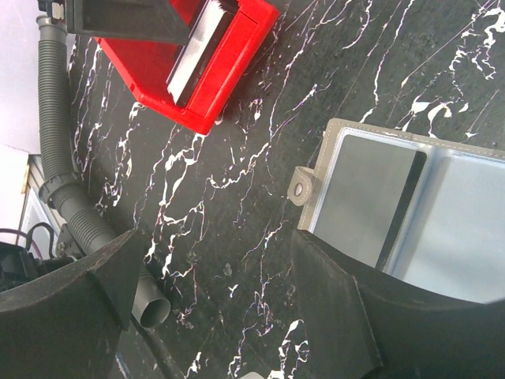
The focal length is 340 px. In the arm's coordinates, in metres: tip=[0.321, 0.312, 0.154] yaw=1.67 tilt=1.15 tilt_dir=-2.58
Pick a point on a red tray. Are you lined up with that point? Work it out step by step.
Red tray: pixel (142, 59)
Where the gripper would land if lowered straight down: (341, 231)
Gap right in the picture ≈ -0.172 m
Gap up in the picture ≈ 0.165 m
Picture right, in the arm's axes = (cos(yaw), sin(yaw)) = (cos(1.67), sin(1.67)) = (-0.099, 0.995)
Picture up, in the arm's axes = (-sin(yaw), cos(yaw)) = (-0.995, -0.099)
Move = gap right * picture right + gap up * picture up = -0.172 * (-0.099, 0.995) + 0.165 * (-0.995, -0.099) = (-0.147, -0.187) m
New position = tip + move = (0.321, 0.312) + (-0.147, -0.187) = (0.174, 0.125) m
Length of the move = sqrt((-0.147)^2 + (-0.187)^2) = 0.238 m
Lined up (within 0.02 m)? 0.238 >= 0.02, so no
